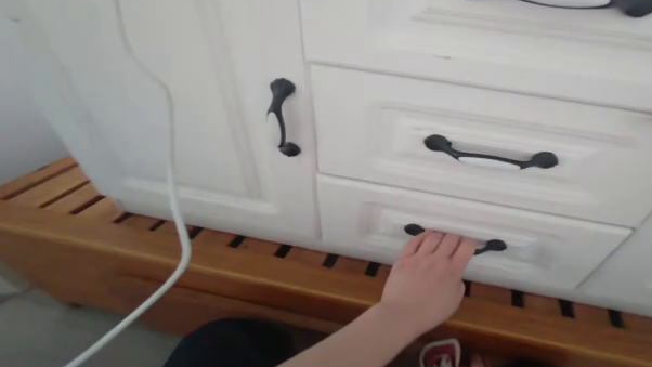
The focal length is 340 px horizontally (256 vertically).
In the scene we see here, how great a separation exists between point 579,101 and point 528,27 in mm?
102

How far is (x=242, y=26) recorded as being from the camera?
0.31 meters

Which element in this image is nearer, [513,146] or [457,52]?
[457,52]

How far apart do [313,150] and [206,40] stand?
0.19 meters

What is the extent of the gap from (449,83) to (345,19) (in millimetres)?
115

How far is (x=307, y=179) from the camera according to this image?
494 millimetres

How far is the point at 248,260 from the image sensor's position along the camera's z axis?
2.322 feet

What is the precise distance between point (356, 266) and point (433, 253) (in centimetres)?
25.1

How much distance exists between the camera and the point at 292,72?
336mm

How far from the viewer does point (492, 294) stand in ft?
2.00

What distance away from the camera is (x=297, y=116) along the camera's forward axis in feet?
1.30

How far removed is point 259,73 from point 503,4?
0.26 metres

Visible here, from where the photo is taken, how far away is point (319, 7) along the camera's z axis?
0.837ft

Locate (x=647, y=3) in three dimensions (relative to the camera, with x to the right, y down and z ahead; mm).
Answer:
(200, -146, 139)

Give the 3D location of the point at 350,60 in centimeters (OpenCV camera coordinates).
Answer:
(1.7, -14.7, 29.2)

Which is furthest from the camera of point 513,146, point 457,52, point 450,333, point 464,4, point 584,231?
point 450,333

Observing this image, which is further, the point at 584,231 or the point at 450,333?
the point at 450,333

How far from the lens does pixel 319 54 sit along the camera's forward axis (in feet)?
0.99

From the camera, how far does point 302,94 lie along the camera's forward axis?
361 millimetres

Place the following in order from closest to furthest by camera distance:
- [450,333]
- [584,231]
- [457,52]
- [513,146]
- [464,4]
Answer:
[464,4], [457,52], [513,146], [584,231], [450,333]

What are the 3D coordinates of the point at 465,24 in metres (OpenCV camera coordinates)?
(0.097, -0.153, 0.205)

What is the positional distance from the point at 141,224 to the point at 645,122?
842mm
